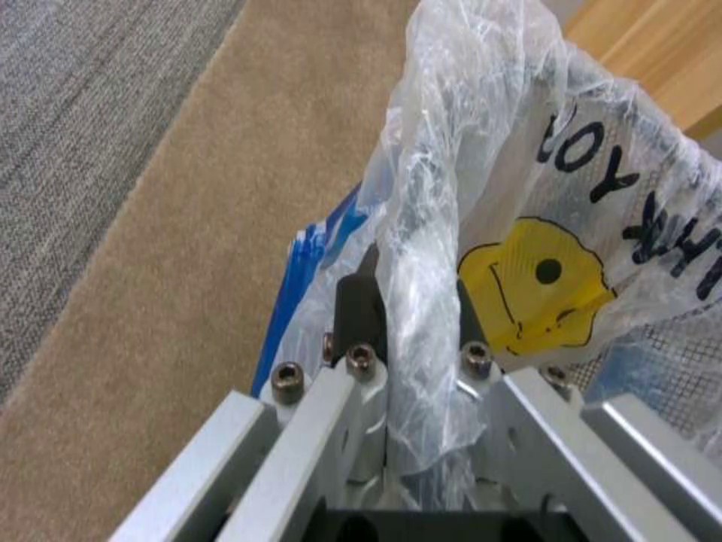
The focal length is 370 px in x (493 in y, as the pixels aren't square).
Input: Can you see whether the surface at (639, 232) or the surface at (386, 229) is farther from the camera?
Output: The surface at (639, 232)
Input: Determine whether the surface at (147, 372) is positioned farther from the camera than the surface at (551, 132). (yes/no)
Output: Yes
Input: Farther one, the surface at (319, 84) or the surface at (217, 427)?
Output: The surface at (319, 84)
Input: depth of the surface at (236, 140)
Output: About 21.7 inches
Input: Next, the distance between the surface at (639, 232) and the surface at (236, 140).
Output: About 20.1 inches
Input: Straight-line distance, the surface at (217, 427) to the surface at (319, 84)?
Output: About 26.1 inches
